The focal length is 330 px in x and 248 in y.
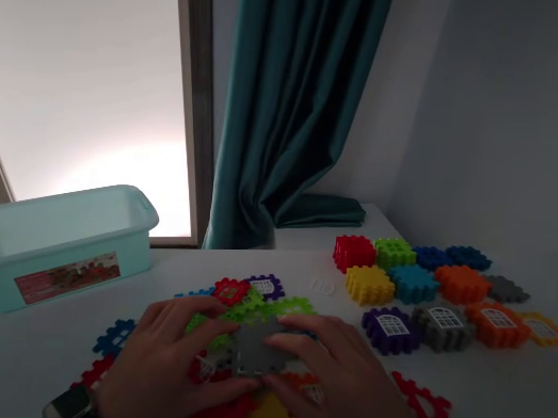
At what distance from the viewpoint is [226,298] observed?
19.38 inches

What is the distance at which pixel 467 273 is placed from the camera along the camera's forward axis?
539 millimetres

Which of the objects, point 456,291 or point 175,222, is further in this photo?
point 175,222

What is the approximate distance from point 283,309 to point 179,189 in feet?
3.380

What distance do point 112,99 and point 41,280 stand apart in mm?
978

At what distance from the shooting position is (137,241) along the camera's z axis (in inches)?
19.43

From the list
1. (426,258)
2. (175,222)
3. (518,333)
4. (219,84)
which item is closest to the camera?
(518,333)

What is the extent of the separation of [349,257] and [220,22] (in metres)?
0.850

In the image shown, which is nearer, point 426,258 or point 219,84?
point 426,258

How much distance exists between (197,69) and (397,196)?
0.903 m

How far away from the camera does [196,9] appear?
2.485 ft

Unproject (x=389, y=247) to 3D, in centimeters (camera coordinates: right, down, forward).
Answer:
(17.4, 7.7, 58.3)

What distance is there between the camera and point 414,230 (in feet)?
4.033

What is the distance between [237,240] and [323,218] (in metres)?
0.347

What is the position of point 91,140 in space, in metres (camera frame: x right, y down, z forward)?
(-0.772, -0.363, 1.272)

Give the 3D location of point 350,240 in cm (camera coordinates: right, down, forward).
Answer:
(11.1, 6.2, 56.5)

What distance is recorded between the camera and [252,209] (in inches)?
46.44

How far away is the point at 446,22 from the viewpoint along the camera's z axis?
867 mm

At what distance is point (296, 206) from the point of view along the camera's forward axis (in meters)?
1.213

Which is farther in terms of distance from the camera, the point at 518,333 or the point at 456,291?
the point at 456,291

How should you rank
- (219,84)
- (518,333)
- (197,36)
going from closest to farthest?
1. (518,333)
2. (197,36)
3. (219,84)

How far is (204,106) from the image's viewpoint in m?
0.985

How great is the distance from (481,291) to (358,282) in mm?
172
